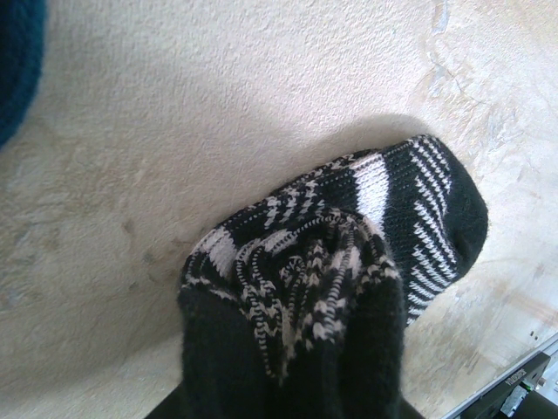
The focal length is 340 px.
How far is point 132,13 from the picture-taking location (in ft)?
0.21

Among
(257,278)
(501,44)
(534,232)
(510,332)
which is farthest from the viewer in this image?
(510,332)

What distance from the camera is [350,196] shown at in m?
0.10

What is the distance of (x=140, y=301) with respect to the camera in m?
0.09

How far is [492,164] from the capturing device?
17.0 cm

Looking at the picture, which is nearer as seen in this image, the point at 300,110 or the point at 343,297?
the point at 343,297

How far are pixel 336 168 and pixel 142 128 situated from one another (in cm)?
5.2

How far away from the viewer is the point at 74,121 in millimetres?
66

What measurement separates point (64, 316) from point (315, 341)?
0.06 m

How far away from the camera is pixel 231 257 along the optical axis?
0.09 metres

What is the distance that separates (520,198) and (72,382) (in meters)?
0.24

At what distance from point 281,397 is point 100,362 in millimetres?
52

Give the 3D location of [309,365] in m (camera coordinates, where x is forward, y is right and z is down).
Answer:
(0.062, 0.006, 0.029)

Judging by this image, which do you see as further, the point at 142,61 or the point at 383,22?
the point at 383,22

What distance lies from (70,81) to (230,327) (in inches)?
2.25

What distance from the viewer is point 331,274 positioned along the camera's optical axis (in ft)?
0.24

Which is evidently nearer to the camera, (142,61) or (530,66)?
(142,61)

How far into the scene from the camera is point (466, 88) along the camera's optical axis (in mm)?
135

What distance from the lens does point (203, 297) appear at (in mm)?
74

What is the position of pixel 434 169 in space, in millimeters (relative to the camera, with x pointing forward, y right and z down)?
(112, 52, -12)

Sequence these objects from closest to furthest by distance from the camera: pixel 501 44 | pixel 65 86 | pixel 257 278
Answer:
pixel 65 86
pixel 257 278
pixel 501 44

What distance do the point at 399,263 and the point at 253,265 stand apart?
53 mm

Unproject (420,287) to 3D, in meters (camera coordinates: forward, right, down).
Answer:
(0.120, 0.051, 0.028)
